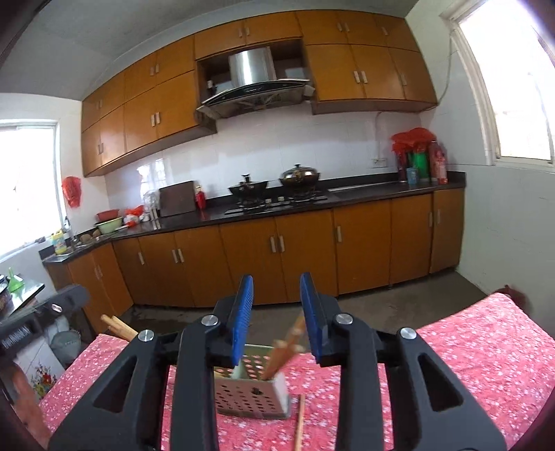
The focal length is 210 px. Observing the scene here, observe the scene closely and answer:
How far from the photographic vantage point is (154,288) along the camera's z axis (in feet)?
5.350

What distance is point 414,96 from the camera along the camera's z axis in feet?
4.143

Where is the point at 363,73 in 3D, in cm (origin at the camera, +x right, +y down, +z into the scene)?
(67.7, -119.4, 126.5)

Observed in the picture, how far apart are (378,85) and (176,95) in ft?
5.377

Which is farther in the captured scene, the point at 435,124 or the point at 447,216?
the point at 435,124

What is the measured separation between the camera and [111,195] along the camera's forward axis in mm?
2093

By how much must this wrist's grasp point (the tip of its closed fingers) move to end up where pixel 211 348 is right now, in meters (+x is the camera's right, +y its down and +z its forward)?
(-0.025, 0.007, -0.064)

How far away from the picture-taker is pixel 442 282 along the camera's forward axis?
1.353 metres

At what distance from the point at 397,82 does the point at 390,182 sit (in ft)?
2.995

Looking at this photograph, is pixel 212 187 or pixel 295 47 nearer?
pixel 295 47

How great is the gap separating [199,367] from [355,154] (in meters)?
2.003

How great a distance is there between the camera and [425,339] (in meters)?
0.336

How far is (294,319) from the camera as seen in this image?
1422 mm

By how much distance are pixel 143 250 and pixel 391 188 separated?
2.050m

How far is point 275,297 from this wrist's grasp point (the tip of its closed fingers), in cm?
150.3

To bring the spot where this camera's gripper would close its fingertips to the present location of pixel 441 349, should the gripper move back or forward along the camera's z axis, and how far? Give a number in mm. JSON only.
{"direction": "forward", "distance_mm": 160}

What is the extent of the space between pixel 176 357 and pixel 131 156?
7.523 feet

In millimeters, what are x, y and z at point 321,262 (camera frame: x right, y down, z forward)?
(307, 253, 1449)

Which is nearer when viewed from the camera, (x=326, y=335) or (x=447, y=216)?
(x=326, y=335)

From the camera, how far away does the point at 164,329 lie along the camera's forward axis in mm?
1437

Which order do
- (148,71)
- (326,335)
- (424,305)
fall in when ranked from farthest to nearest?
(148,71) > (424,305) > (326,335)

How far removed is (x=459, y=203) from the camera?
1243mm

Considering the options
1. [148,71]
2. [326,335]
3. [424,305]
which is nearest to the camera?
[326,335]

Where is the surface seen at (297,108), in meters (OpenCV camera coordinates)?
(0.182, -1.061, 1.729)

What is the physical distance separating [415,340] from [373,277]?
1.582 metres

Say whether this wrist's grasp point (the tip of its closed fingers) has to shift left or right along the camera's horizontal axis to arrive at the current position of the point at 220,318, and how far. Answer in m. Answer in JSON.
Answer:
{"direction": "left", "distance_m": 0.024}

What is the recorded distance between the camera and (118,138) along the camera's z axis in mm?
1527
